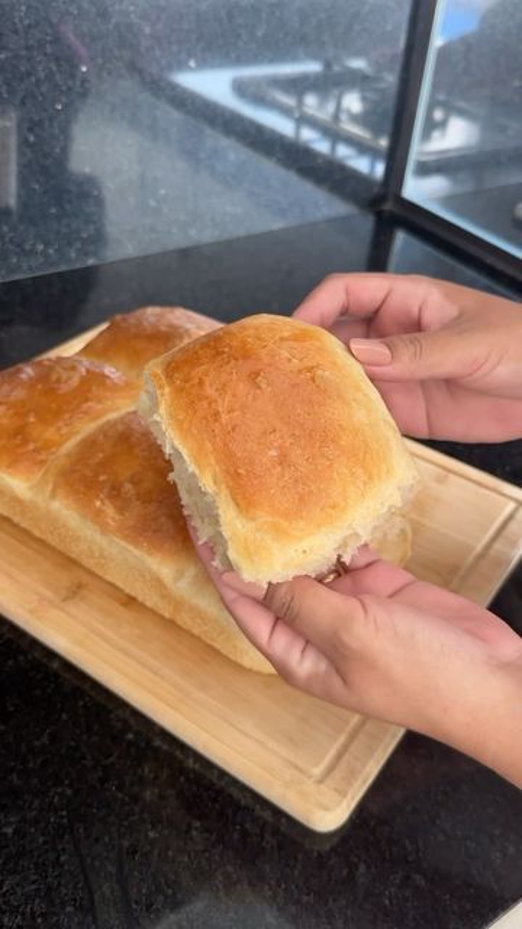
would the pulled-apart bread roll at (x=276, y=446) be more than 6cm across
A. Yes
B. No
Answer: A
